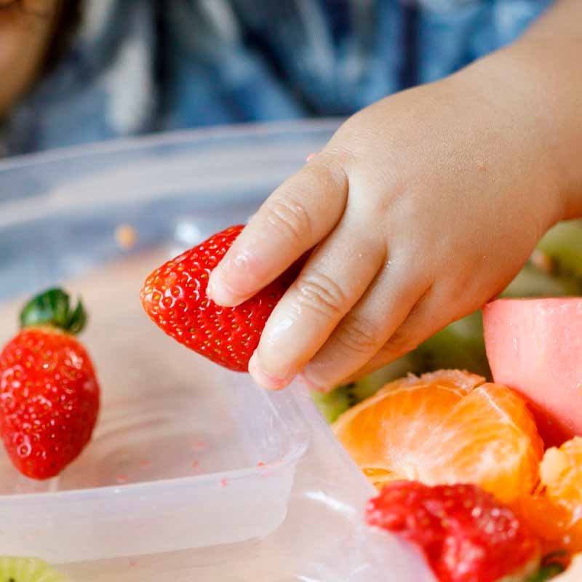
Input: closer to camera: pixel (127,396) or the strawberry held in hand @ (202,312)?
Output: the strawberry held in hand @ (202,312)
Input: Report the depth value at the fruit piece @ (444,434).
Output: 0.274 m
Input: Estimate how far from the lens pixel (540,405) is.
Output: 0.285 m
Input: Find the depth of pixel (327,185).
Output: 0.282 m
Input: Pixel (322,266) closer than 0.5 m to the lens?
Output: yes
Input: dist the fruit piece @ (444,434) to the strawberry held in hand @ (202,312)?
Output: 0.059 m
